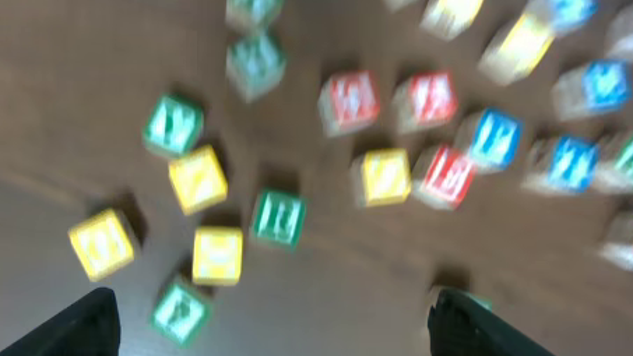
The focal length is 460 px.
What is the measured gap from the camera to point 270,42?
31.4cm

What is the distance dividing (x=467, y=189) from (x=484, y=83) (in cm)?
9.8

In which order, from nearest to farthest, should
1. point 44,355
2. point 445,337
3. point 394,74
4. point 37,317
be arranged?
point 44,355
point 445,337
point 37,317
point 394,74

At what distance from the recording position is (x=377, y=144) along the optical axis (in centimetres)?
34.3

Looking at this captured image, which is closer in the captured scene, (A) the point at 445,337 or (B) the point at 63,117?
(A) the point at 445,337

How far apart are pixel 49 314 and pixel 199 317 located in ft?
0.333

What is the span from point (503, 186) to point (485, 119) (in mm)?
63

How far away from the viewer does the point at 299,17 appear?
0.337 metres

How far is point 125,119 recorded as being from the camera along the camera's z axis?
0.995 feet

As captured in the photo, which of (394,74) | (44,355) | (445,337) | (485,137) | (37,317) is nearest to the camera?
(44,355)

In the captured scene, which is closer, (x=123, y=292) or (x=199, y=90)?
(x=123, y=292)

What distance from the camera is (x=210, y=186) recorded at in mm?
285

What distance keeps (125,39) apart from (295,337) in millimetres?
241

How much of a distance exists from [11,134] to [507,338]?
32.1cm

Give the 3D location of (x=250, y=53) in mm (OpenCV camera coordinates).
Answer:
(-44, -83, 296)

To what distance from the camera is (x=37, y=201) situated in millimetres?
287

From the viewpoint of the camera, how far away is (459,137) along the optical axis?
1.158 feet

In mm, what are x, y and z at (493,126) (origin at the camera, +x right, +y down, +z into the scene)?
(124, -37, 331)

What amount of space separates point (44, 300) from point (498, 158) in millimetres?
322

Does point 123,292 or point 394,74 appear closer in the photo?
point 123,292

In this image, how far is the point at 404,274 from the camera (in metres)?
0.340

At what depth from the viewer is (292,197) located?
0.296 metres

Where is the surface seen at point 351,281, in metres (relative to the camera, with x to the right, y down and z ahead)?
(0.024, 0.073, 0.331)
